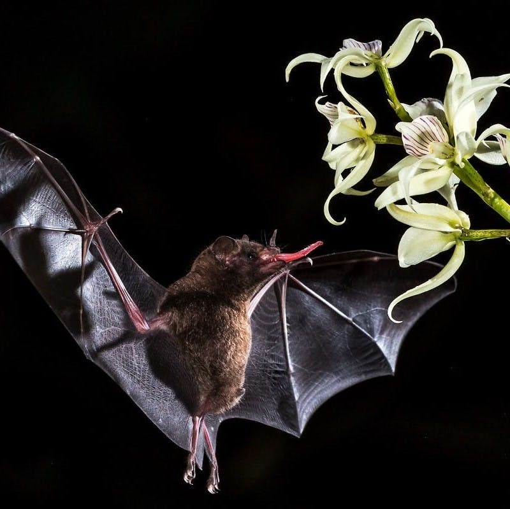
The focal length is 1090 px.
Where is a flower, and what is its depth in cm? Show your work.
Pixel: (368, 52)
Endpoints: (286, 76), (438, 33)
Apparent size = √((438 − 286)² + (76 − 33)²) = 158 px
Real size ≈ 5.2 cm
Depth = focal length × real size / apparent size = 1090 × 5.2 / 158 = 35.9 cm
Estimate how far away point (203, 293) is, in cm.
41.2
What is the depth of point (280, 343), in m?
0.462
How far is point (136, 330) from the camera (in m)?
0.423
